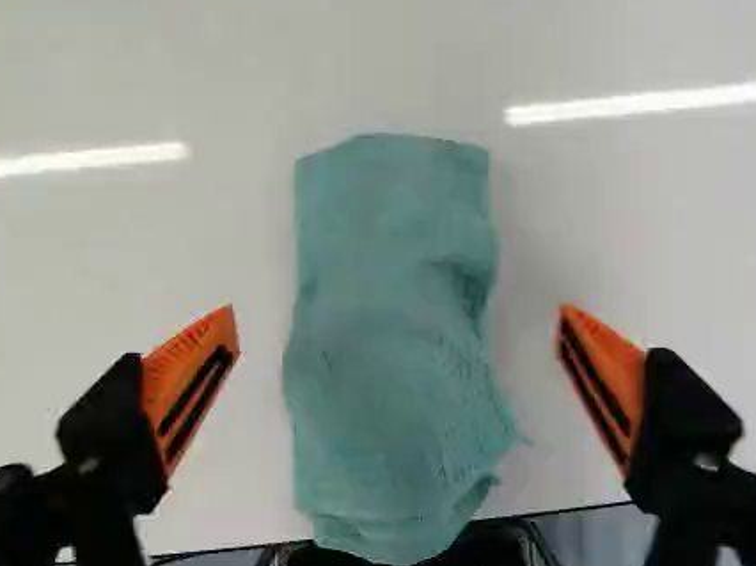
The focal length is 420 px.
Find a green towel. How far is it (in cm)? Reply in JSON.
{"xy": [396, 405], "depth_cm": 22.3}
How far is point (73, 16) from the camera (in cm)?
33.6
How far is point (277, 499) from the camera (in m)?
0.268
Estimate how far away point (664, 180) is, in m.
0.296
